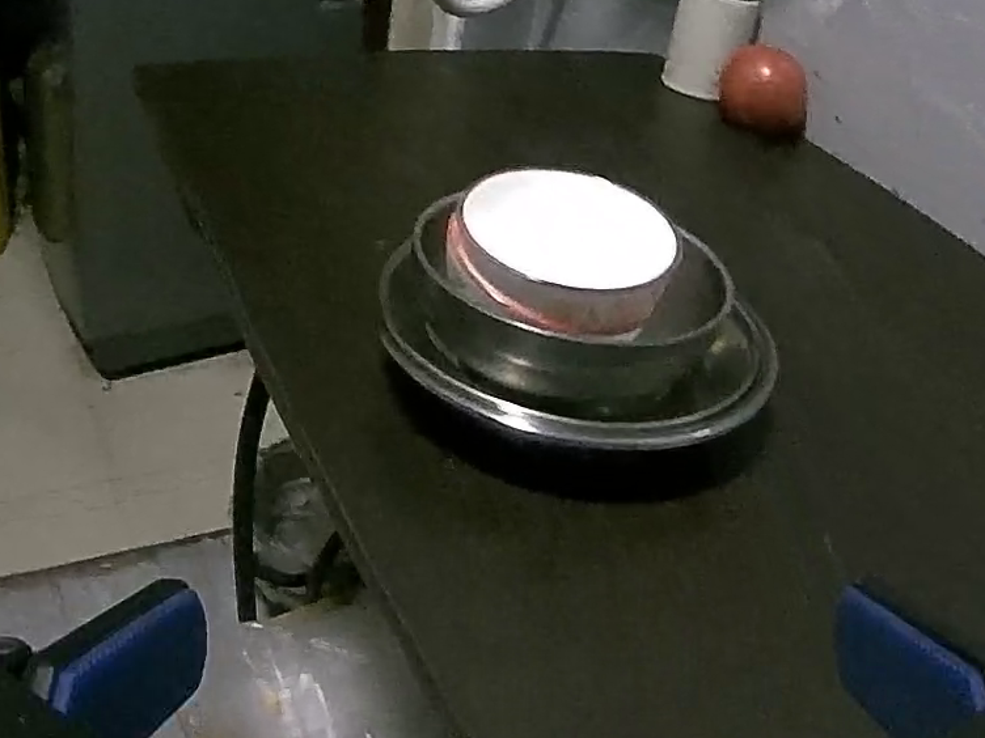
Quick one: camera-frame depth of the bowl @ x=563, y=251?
36.5 centimetres
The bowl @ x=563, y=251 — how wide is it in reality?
8.5 centimetres
